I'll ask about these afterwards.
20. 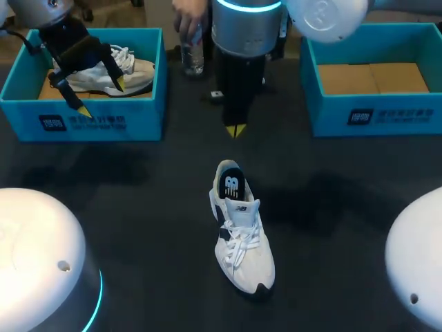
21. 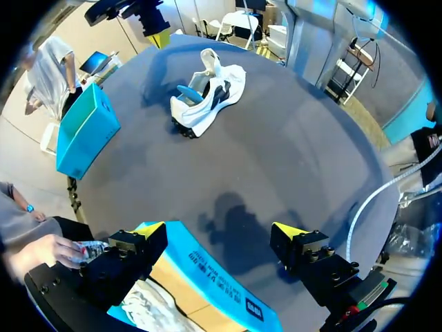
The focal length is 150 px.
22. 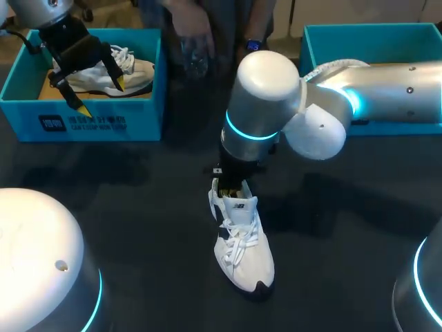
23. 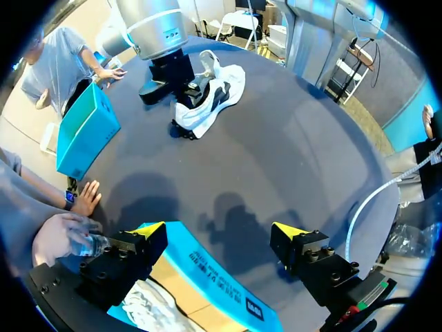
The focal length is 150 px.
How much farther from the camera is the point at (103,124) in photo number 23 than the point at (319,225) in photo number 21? 0.090 m.
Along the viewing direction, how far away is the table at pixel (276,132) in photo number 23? 0.364 m.
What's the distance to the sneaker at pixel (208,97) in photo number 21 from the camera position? 0.309 m.
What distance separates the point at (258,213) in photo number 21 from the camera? 0.309 m.
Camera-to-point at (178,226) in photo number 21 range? 0.293 m.
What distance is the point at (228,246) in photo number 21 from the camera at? 0.294 m.
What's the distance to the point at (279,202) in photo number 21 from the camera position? 0.310 m.
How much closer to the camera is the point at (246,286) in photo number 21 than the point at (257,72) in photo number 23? 0.187 m.
